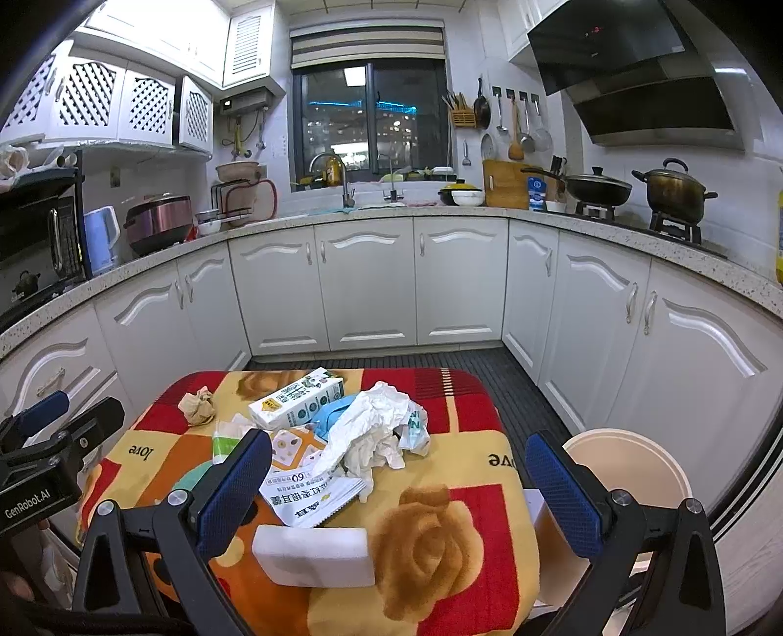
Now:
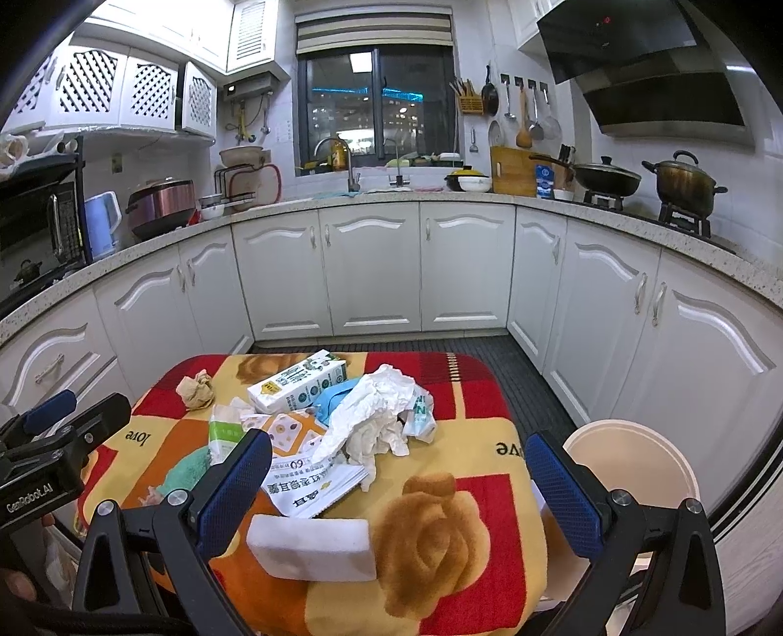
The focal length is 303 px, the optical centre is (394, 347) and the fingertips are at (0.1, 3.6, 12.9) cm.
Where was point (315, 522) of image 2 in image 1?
[316, 532]
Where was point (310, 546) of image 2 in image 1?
[312, 553]
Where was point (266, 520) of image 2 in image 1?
[270, 530]
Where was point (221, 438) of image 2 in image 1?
[225, 453]
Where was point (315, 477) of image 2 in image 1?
[315, 490]
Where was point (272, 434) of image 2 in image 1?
[274, 449]
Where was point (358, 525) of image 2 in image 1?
[357, 533]
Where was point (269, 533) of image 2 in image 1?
[273, 542]
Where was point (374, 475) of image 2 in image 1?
[371, 487]
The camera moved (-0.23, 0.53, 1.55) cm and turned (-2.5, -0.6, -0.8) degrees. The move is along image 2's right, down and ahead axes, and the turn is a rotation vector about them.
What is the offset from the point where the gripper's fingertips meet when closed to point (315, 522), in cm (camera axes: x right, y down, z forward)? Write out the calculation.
Match in image 1: (316, 532)
Lens distortion: too large to triangulate
Depth ≈ 18.6 cm
Right of the camera ≈ -5.7 cm
Down from the camera ≈ 12.6 cm
From the fingertips = (right, down, depth) - fingertips = (-5.7, 12.6, 18.6) - (0.1, 3.6, 12.9) = (-5.8, 9.0, 5.7) cm
Between the fingers? no
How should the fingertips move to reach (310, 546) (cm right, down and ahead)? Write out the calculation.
Match in image 1: (312, 553)
Lens distortion: too large to triangulate
Depth ≈ 16.8 cm
Right of the camera ≈ -5.7 cm
Down from the camera ≈ 13.5 cm
From the fingertips = (right, down, depth) - fingertips = (-5.7, 13.5, 16.8) - (0.1, 3.6, 12.9) = (-5.8, 9.9, 3.9) cm
Between the fingers? no
